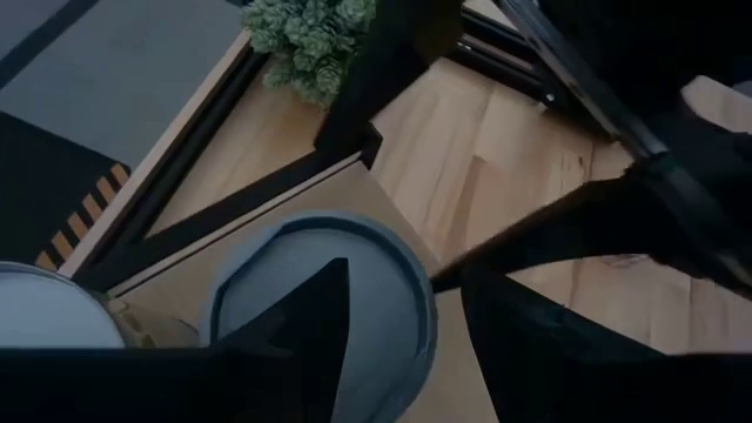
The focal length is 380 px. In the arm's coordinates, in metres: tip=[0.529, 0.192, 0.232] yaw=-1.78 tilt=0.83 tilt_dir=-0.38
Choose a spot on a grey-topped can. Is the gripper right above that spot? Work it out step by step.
Grey-topped can: pixel (385, 308)
Spot straight below the gripper: (407, 288)
Offset right in the image ≈ -0.006 m
Offset up in the image ≈ -0.005 m
Image right, in the arm's axes = (cos(yaw), sin(yaw)) = (cos(-1.78), sin(-1.78)) = (-0.208, -0.978)
Image up, in the arm's axes = (-sin(yaw), cos(yaw)) = (0.978, -0.208)
Move = offset right × image right + offset up × image up = -0.006 × (-0.208, -0.978) + (-0.005) × (0.978, -0.208) = (-0.004, 0.007) m
New position = tip + move = (0.529, 0.192) + (-0.004, 0.007) = (0.525, 0.199) m
Distance to move = √((-0.004)² + 0.007²) = 0.008 m
Lined up (within 0.02 m)? 0.008 < 0.02, so yes
